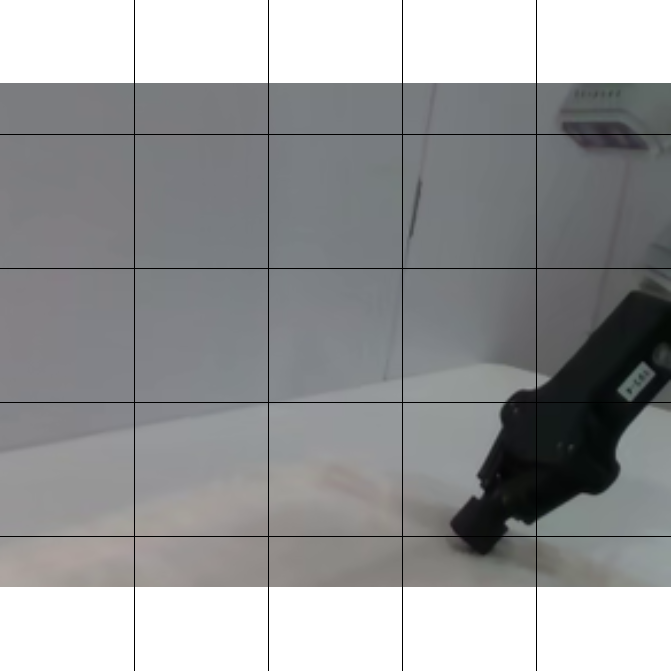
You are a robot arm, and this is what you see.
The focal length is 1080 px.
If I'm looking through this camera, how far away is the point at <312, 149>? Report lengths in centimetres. about 70.5 centimetres
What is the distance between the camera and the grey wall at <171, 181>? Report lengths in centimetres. about 61.6 centimetres
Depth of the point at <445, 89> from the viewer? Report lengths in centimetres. about 81.2 centimetres
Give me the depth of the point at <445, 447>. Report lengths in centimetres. about 69.5 centimetres
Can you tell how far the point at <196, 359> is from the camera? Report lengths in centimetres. about 66.7 centimetres
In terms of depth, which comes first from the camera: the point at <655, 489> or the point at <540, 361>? the point at <655, 489>
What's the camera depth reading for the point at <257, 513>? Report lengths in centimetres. about 53.0 centimetres
